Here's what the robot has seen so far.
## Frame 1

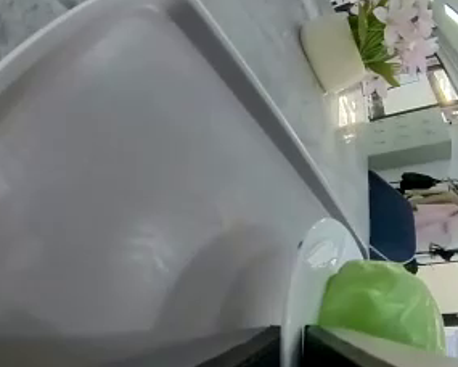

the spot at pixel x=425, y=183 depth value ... 8.5 ft
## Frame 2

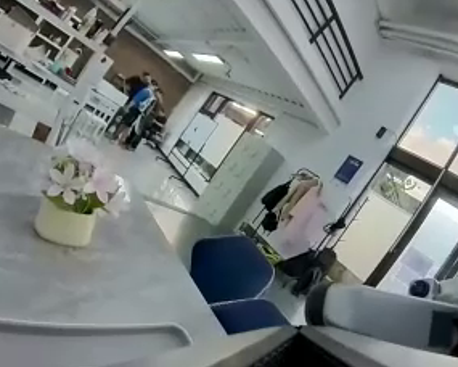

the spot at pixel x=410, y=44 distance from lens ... 11.2 ft
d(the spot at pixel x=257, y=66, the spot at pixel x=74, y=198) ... 14.6 ft
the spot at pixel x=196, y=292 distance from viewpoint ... 2.0 ft
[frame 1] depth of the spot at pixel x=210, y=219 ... 0.4 ft
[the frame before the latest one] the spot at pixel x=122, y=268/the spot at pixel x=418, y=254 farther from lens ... the spot at pixel x=418, y=254
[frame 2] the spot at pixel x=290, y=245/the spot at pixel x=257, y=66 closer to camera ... the spot at pixel x=290, y=245
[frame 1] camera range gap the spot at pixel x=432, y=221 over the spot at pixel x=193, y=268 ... 7.8 ft
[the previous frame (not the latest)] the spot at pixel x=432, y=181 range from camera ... 8.4 ft
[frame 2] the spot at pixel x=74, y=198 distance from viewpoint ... 1.4 ft
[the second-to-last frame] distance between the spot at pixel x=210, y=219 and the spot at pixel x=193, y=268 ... 0.1 ft
